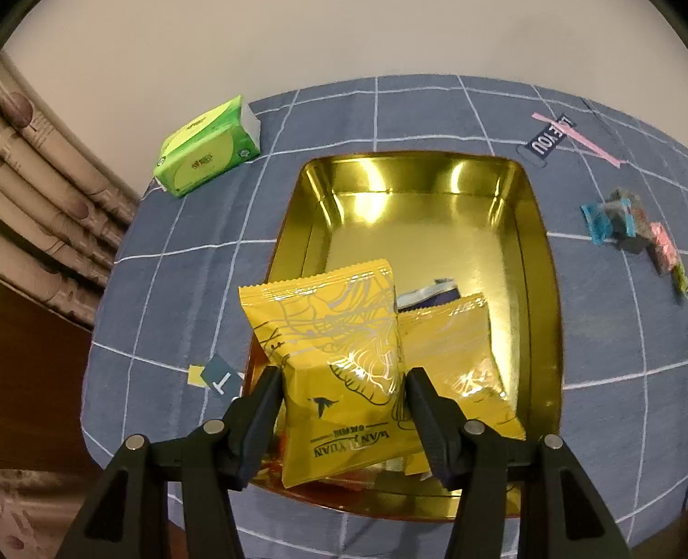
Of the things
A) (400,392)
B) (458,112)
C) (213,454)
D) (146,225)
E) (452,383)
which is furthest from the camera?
(146,225)

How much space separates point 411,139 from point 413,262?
15.2 cm

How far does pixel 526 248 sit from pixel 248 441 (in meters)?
0.213

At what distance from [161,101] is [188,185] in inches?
11.38

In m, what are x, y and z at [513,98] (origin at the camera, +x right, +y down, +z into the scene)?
(0.233, -0.255, 0.278)

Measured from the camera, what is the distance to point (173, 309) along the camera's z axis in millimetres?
246

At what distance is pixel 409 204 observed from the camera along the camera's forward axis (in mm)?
231

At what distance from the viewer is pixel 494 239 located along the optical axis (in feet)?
0.657

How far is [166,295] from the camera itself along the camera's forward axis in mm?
258

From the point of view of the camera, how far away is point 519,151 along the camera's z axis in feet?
0.773

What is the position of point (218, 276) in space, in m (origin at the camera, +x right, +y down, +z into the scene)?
(-0.118, -0.003, 0.247)

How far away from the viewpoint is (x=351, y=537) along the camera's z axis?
0.427 feet

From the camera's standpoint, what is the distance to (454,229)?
0.695 feet

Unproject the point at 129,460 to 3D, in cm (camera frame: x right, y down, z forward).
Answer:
(-6.0, 4.9, 4.9)

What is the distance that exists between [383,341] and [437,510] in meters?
0.103

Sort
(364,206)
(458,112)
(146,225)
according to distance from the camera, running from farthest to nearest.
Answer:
(146,225)
(458,112)
(364,206)

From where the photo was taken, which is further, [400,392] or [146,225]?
[146,225]

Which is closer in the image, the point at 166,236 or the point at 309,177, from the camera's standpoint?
the point at 309,177

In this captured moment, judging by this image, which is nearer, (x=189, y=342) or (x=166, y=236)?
(x=189, y=342)

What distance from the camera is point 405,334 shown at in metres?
0.163

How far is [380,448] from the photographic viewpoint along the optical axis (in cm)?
10.1

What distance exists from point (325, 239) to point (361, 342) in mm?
139

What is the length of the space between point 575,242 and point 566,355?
10.3 centimetres
